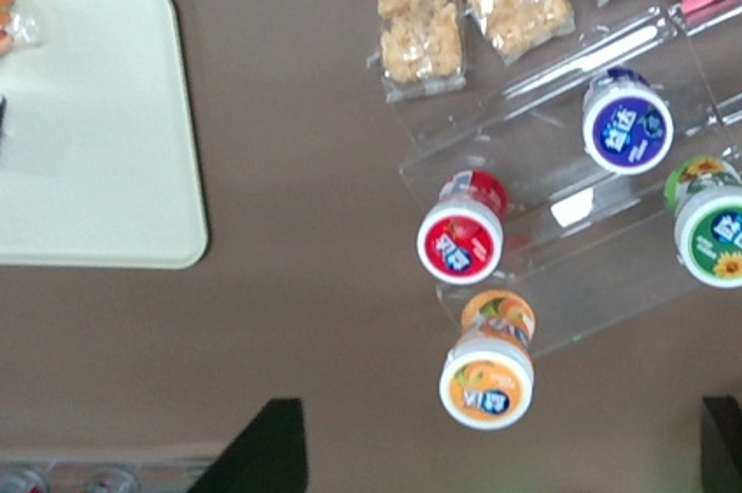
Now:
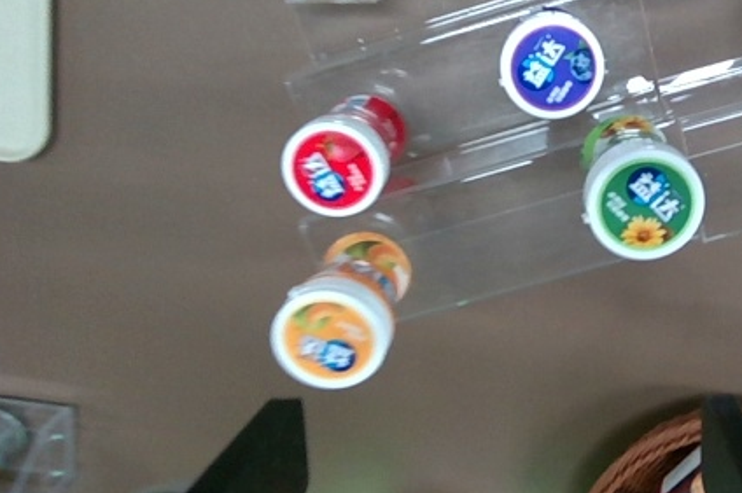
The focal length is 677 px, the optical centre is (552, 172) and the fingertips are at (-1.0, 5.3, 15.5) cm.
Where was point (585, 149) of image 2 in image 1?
[667, 192]
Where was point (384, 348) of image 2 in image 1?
[529, 390]
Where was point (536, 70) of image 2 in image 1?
[615, 137]
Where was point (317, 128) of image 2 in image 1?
[441, 214]
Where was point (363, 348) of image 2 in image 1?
[513, 393]
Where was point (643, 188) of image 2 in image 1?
[725, 228]
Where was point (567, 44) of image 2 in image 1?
[638, 110]
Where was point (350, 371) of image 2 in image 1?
[507, 413]
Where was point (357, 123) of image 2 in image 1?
[472, 204]
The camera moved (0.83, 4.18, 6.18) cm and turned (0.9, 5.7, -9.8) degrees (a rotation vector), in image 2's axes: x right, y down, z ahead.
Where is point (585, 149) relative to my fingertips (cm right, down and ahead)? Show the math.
Match in image 1: (667, 192)
Lens distortion: small
Corrected for the turn = (667, 192) rotated by (-0.9, -5.7, 9.8) degrees = (593, 216)
Parallax in y = 216 - 149 = 67 px
Pixels from centre = 216 - 172 = 44 px
Depth = (focal length * move down - pixels from centre * move ahead) / parallax = (677 * 4.18 - 44 * 6.18) / 67 = (2829.86 - 271.92) / 67 = 2557.94 / 67 = 38.2 cm
Right of the camera = (x - centre x) * depth / focal length = (585 - 552) * 38.2 / 677 = 1.9 cm
Down from the camera = (y - centre y) * depth / focal length = (149 - 172) * 38.2 / 677 = -1.3 cm
From the fingertips = (right, down, depth) - fingertips = (1.9, -1.3, 38.2) - (-1.0, 5.3, 15.5) = (2.9, -6.6, 22.7) cm
Would the fingertips close on that exact spot? no
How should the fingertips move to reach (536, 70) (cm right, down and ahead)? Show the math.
Match in image 1: (615, 137)
Lens distortion: small
Corrected for the turn = (615, 137) rotated by (-0.9, -5.7, 9.8) degrees = (552, 153)
Parallax in y = 153 - 70 = 83 px
Pixels from centre = 153 - 172 = -19 px
Depth = (focal length * move down - pixels from centre * move ahead) / parallax = (677 * 4.18 - (-19) * 6.18) / 83 = (2829.86 - (-117.42)) / 83 = 2947.28 / 83 = 35.5 cm
Right of the camera = (x - centre x) * depth / focal length = (536 - 552) * 35.5 / 677 = -0.8 cm
Down from the camera = (y - centre y) * depth / focal length = (70 - 172) * 35.5 / 677 = -5.3 cm
From the fingertips = (right, down, depth) - fingertips = (-0.8, -5.3, 35.5) - (-1.0, 5.3, 15.5) = (0.2, -10.6, 20.0) cm
Would the fingertips close on that exact spot? no
